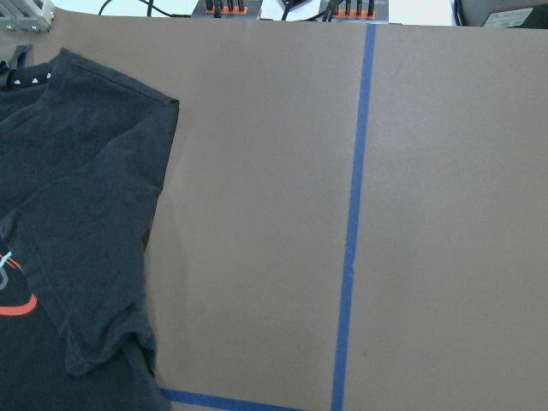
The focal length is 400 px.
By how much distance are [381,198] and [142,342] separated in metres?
0.26

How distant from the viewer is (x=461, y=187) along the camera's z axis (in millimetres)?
381

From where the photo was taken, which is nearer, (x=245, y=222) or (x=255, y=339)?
(x=255, y=339)

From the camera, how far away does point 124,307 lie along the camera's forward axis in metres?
0.35

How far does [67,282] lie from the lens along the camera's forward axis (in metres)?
0.38

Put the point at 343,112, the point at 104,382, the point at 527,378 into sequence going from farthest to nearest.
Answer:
the point at 343,112
the point at 104,382
the point at 527,378

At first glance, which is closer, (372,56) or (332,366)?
(332,366)

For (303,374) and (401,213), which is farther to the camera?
(401,213)

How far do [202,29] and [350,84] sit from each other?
182 millimetres

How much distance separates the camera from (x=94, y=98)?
44.1 centimetres

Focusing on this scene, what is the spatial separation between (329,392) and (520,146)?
0.29m

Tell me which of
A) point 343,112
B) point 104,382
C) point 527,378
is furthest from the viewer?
point 343,112

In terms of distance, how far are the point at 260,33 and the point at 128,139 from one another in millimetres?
188

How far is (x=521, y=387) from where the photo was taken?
1.088ft

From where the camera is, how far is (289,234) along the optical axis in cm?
38.4

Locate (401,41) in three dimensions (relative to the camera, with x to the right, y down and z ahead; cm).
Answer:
(13.6, -17.6, 42.7)

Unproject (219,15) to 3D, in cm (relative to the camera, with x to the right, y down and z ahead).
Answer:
(-7.6, -25.7, 54.0)

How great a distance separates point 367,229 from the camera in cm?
37.8

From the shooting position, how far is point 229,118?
1.386ft

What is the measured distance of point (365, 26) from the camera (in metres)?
0.44

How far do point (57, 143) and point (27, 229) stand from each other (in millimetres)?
98

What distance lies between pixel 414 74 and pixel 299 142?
14.2 cm

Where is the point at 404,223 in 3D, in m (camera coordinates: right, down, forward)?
(0.123, 0.019, 0.376)
